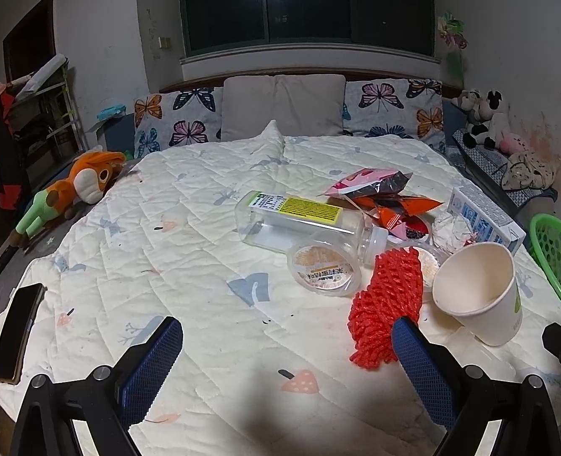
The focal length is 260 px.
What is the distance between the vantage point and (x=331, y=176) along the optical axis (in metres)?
0.433

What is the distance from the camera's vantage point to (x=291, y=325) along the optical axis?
218 mm

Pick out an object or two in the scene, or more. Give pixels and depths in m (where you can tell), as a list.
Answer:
- black phone (19, 332)
- orange plush toy (75, 187): 0.421 m
- clear plastic bottle (298, 221)
- round lidded tub (325, 269): 0.225 m
- quilted bed (201, 254): 0.303 m

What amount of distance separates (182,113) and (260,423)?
128.1 centimetres

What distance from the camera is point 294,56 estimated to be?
5.365 feet

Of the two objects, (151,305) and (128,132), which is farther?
(128,132)

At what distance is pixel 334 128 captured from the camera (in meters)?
1.125

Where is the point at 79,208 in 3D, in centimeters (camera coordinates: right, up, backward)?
(-44.2, 5.3, -44.3)

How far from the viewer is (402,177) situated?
288 millimetres

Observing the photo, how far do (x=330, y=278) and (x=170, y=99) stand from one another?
125.4 cm

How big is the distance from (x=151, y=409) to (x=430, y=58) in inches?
94.71

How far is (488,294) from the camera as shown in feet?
0.542

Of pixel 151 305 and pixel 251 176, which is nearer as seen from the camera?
pixel 151 305

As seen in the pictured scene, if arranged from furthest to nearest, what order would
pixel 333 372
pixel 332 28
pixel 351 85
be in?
pixel 332 28 > pixel 351 85 > pixel 333 372

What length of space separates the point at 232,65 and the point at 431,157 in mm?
1770

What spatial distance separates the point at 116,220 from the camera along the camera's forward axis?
38.7 centimetres

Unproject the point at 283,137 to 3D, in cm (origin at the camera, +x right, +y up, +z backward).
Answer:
(0.6, 21.6, -59.4)

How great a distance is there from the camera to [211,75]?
1.729 meters
